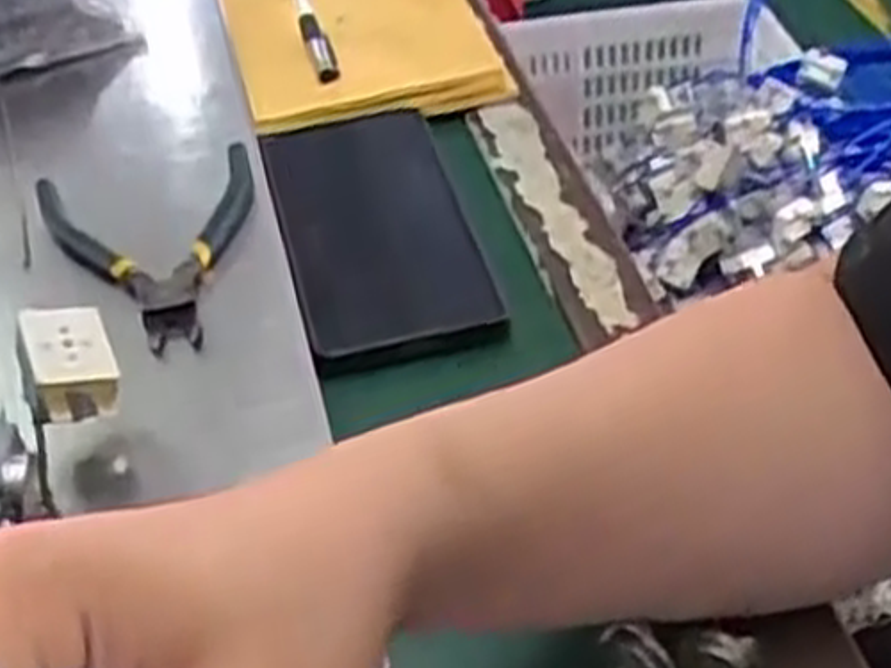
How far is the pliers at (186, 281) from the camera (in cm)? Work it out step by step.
Edge pixels: (36, 196), (254, 196)
True span across the line of sight: about 8.8 cm
Apparent span = 254 - 36 = 218 px
Focal length: about 1350 px
Distance from the camera = focal length * true span / apparent span = 1350 * 8.8 / 218 = 54.5 cm
